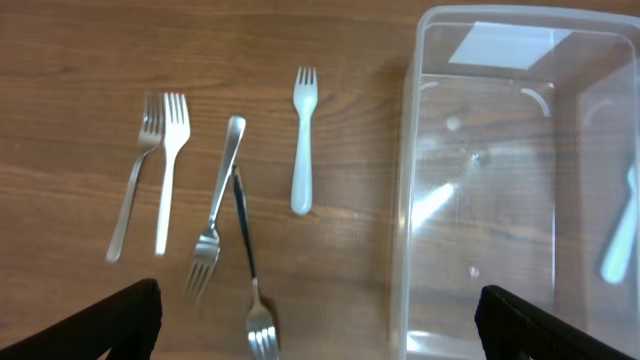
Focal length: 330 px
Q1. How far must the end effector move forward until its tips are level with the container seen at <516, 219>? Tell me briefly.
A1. 21.1 centimeters or so.

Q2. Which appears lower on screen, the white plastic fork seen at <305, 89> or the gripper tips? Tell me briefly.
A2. In the picture, the gripper tips appear lower than the white plastic fork seen at <305, 89>.

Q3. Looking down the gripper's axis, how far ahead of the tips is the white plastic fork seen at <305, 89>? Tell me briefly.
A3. About 28.3 centimeters.

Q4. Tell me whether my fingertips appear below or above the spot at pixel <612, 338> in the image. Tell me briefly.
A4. The fingertips appear above the spot at pixel <612, 338> in the image.

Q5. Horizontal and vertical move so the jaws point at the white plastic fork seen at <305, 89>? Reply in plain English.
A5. 1.6 centimeters left and 0.7 centimeters up in the gripper's own frame.

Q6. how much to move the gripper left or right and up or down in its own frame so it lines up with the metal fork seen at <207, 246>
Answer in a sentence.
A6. To line the gripper up with the metal fork seen at <207, 246> in its own frame, it should move 11.7 centimeters left and 13.6 centimeters down.

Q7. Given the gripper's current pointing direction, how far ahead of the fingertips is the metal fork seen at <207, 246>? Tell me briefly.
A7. Roughly 20.0 centimeters ahead of the tips.

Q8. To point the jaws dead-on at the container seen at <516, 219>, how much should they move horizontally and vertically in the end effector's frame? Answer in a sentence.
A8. The alignment correction needed for the container seen at <516, 219> in the gripper's frame is 20.2 centimeters right and 11.0 centimeters down.

